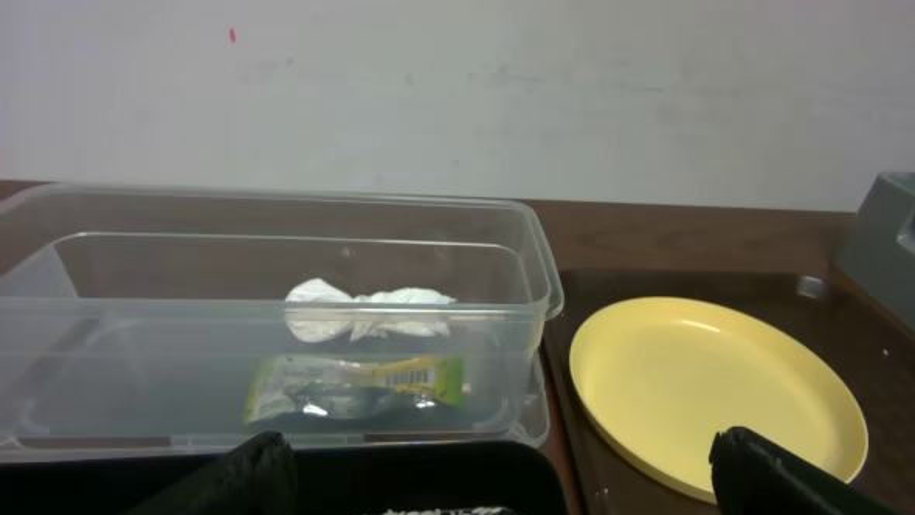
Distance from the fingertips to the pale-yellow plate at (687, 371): 29.9 centimeters.
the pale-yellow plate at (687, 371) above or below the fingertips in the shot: Above.
